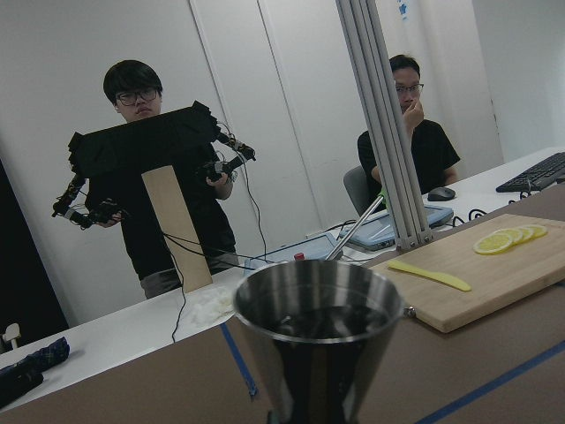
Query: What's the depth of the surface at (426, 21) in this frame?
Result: about 258 centimeters
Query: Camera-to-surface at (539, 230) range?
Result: about 65 centimeters
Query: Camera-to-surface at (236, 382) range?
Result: about 52 centimeters
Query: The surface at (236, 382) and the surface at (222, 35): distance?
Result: about 241 centimeters
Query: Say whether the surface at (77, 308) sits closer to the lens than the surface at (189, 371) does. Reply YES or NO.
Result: NO
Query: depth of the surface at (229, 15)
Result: about 252 centimeters
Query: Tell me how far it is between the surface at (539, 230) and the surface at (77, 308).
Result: about 242 centimeters
